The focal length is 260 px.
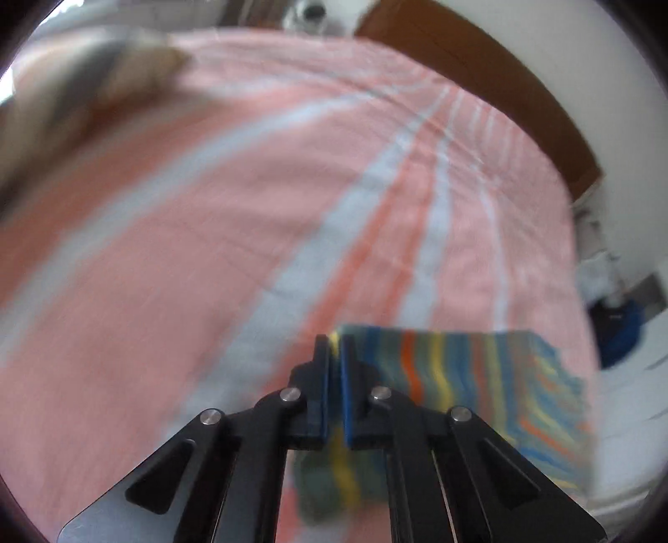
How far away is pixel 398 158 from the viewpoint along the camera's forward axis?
0.975 ft

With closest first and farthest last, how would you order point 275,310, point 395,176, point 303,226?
point 275,310 → point 303,226 → point 395,176

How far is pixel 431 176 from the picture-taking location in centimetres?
31.9

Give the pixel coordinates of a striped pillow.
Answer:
(96, 78)

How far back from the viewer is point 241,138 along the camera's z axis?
0.193m

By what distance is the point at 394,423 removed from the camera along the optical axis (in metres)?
0.064

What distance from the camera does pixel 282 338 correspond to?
0.131 m

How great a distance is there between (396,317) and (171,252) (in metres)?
0.147

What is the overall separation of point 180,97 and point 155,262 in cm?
21.2

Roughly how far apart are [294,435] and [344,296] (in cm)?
10.3

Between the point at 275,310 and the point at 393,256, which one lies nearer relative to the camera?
the point at 275,310

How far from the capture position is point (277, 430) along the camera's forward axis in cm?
6.1

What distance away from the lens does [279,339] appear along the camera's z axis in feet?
0.426

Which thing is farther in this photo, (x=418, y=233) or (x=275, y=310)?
(x=418, y=233)

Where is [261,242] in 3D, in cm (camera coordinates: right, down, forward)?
(-4.3, -2.1, 15.3)

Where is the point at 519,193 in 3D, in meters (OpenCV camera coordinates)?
(0.662, -0.296, 0.700)

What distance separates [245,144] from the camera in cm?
19.1

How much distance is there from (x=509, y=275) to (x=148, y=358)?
387 millimetres
